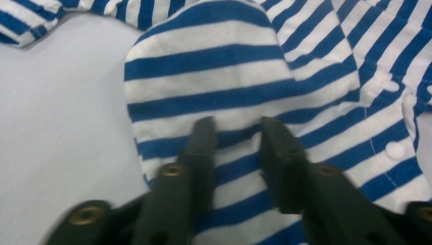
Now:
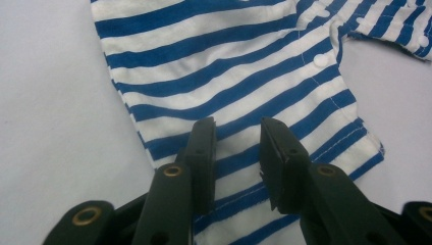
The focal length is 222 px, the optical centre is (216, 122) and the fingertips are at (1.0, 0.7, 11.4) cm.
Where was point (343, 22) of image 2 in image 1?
[415, 96]
